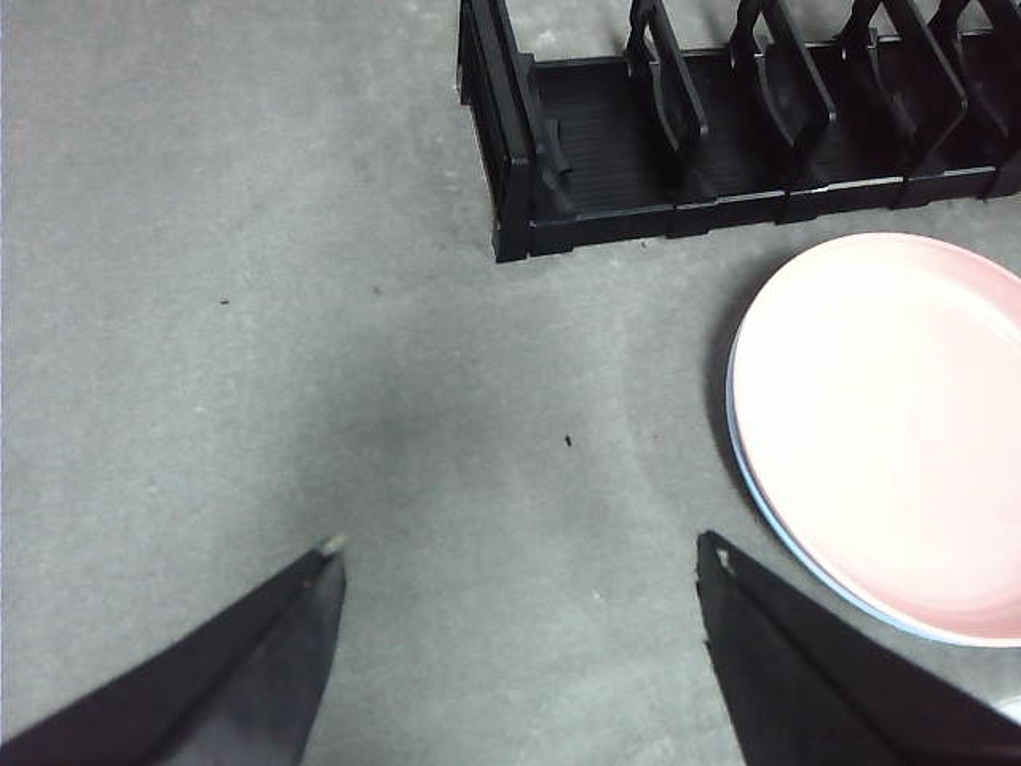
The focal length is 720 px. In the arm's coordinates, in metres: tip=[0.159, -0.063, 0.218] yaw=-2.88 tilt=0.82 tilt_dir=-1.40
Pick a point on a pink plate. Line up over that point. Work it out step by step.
Pink plate: pixel (894, 415)
Where the gripper would land: (480, 667)
Offset right in the image: about 0.204 m
Offset up in the image: about 0.116 m
Image right, in the arm's axes = (cos(yaw), sin(yaw)) = (cos(-2.88), sin(-2.88)) = (-0.966, -0.259)
Image up, in the arm's axes = (-sin(yaw), cos(yaw)) = (0.259, -0.966)
Move = offset right * image right + offset up * image up = 0.204 * (-0.966, -0.259) + 0.116 * (0.259, -0.966) = (-0.167, -0.165) m
Goal = tip + move = (0.159, -0.063) + (-0.167, -0.165) = (-0.008, -0.228) m
Length of the move = sqrt((-0.167)^2 + (-0.165)^2) = 0.235 m
Lined up before the move (within 0.02 m)? 0.235 >= 0.02, so no
